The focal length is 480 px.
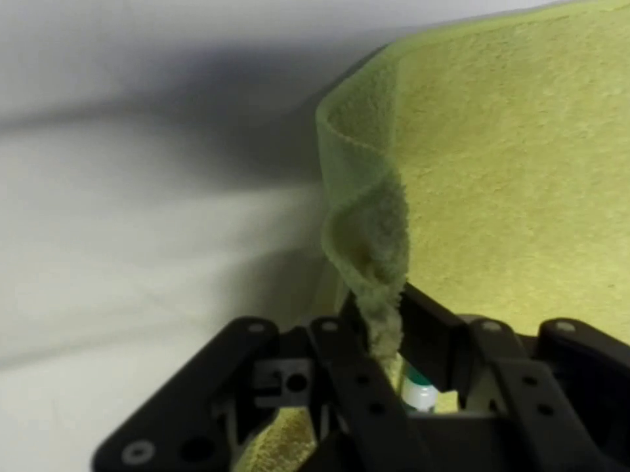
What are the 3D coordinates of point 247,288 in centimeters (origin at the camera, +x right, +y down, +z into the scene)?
(-2.9, 2.3, 20.7)

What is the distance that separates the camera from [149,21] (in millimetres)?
157

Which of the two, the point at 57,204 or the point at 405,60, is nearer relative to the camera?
the point at 57,204

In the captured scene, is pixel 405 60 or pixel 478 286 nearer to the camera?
pixel 405 60

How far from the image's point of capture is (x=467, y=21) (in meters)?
0.20

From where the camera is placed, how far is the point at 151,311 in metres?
0.20

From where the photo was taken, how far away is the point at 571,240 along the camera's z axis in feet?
0.84

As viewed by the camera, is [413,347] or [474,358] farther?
[413,347]

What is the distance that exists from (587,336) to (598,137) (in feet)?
0.49

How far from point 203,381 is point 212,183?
0.10m

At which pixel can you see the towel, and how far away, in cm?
[533, 164], 22.9 cm

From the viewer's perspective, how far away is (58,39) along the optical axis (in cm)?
15.0

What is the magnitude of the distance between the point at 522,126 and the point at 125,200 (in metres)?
0.17

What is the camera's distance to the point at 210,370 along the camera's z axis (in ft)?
0.34

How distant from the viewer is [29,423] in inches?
7.74

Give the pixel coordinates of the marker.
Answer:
[419,393]

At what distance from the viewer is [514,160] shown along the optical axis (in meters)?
0.23

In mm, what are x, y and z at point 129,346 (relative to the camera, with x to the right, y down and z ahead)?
(-78, 46, 198)

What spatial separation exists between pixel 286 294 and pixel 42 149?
11.2cm
